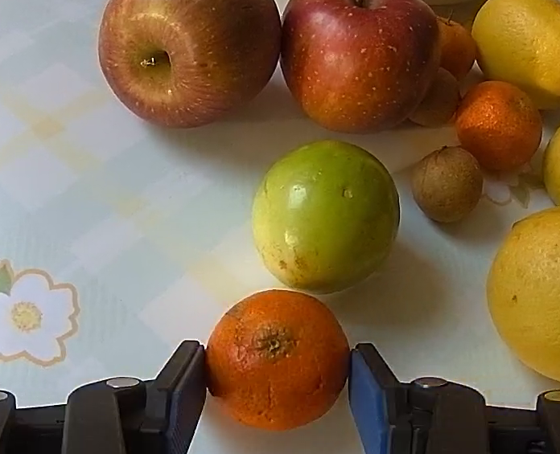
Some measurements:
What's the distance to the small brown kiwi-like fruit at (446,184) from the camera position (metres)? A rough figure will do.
Approximately 0.21 metres

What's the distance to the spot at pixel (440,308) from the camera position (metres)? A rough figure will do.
Approximately 0.20 metres

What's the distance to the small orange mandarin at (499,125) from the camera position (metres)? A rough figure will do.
Approximately 0.23 metres

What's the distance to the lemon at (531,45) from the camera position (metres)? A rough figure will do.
Approximately 0.24 metres

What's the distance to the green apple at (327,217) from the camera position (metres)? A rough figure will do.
Approximately 0.17 metres

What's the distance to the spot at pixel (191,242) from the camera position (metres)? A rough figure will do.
Approximately 0.20 metres

